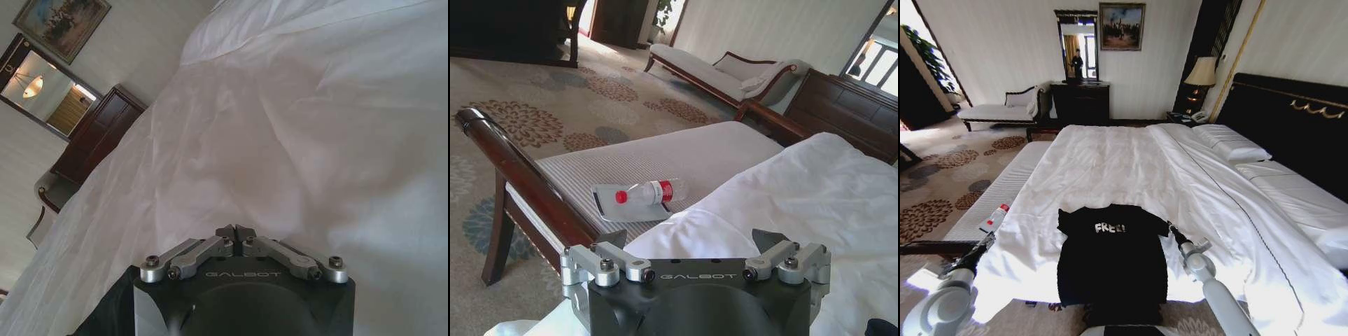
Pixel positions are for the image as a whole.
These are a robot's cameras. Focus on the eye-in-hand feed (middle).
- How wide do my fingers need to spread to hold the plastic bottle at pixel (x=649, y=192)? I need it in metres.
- 0.061 m
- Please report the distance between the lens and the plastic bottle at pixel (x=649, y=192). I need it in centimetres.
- 72.2 cm
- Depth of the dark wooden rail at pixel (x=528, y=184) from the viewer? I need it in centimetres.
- 47.3 cm
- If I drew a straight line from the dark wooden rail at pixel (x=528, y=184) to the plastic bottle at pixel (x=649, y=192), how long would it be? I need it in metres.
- 0.313 m
